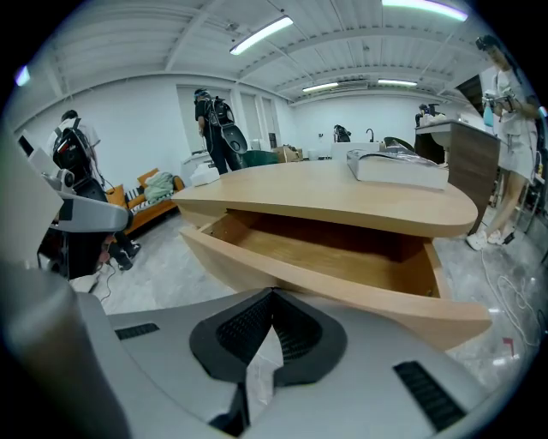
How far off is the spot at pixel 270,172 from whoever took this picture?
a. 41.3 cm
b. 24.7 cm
a. 41.3 cm

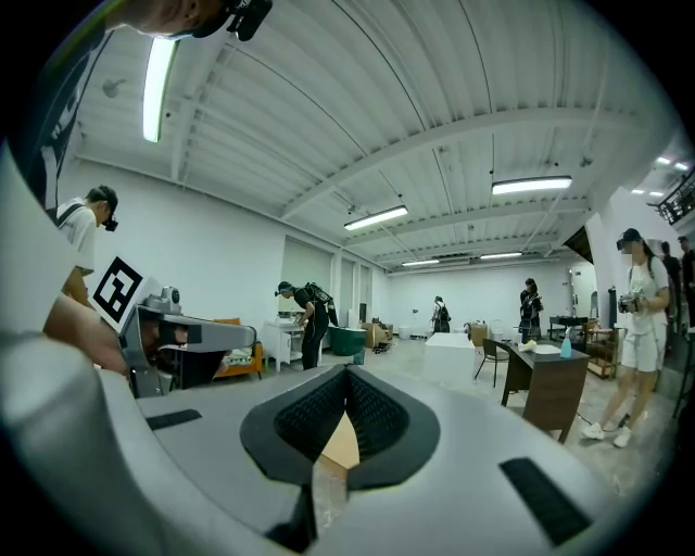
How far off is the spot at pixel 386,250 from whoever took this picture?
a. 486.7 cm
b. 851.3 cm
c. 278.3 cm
a. 486.7 cm

